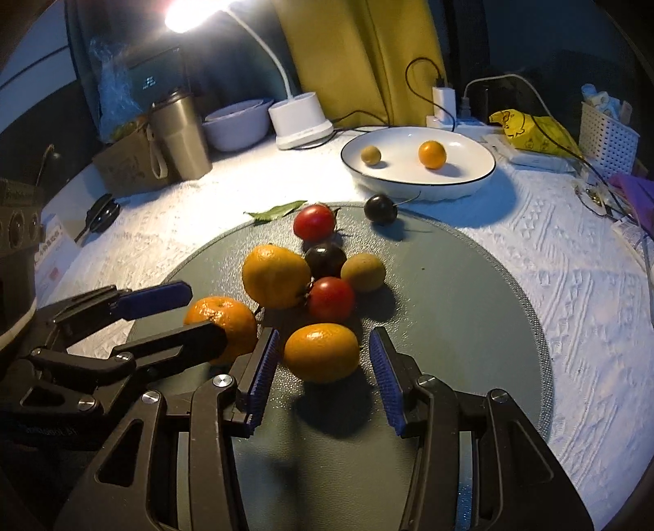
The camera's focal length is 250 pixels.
<question>Reading across the image the way English is read, which one comes later, the green fruit at (371, 155) or the steel tumbler?</question>
<answer>The green fruit</answer>
<question>Looking through the back of a transparency of this image, is the green fruit at (371, 155) on the right or left of the steel tumbler?</question>
<answer>Left</answer>
<question>If an editor dragged the two together until they overlapped, respecting occlusion by depth, which of the leaf or the small orange at (322, 352) would get covered?</question>
<answer>The leaf</answer>
<question>For an observer way out past the small orange at (322, 352) and the steel tumbler, facing the camera, which would be the background object, the steel tumbler or the small orange at (322, 352)?</question>
<answer>The small orange</answer>
<question>If the robot clears objects from right to left in the image, which does it pick first, the dark plum or the leaf?</question>
<answer>The dark plum</answer>
